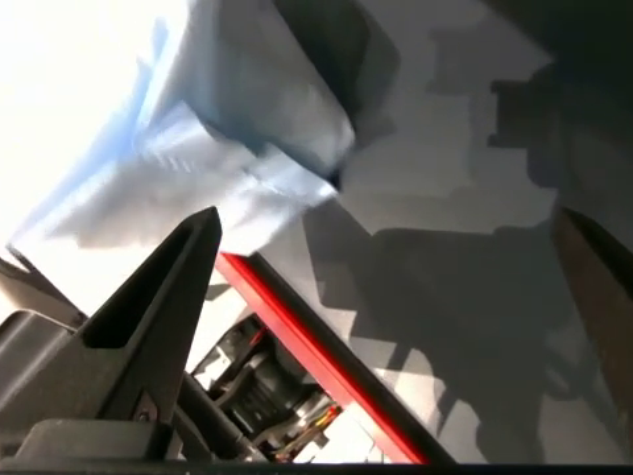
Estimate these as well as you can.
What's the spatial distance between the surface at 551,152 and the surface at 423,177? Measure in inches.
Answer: 1.8 inches
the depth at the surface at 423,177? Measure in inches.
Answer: 6.5 inches
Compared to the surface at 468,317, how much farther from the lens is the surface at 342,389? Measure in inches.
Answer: 1.2 inches
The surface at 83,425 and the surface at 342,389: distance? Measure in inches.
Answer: 5.6 inches
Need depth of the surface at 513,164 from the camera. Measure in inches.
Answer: 6.0 inches
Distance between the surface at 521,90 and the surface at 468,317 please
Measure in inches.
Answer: 3.4 inches
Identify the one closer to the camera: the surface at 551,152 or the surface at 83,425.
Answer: the surface at 83,425
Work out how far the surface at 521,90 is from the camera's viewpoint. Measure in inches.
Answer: 6.0 inches
